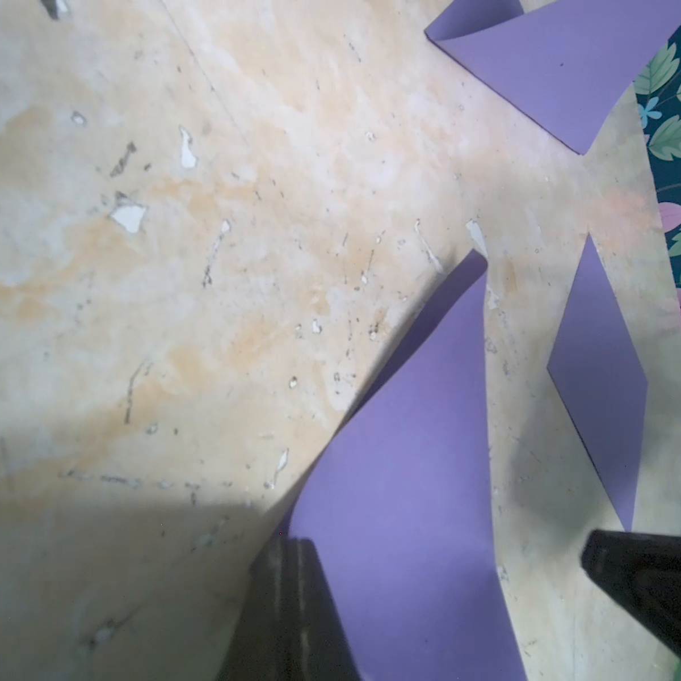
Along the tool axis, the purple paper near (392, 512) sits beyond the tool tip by 0.016 m.
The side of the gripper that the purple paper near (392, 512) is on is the right.
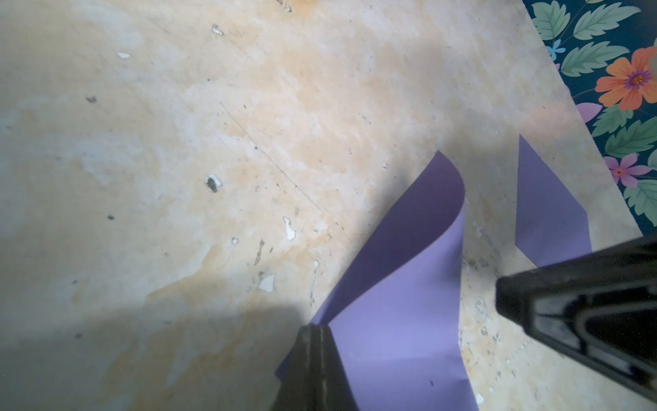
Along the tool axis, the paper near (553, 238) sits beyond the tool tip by 0.106 m.
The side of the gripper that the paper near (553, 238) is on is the right.
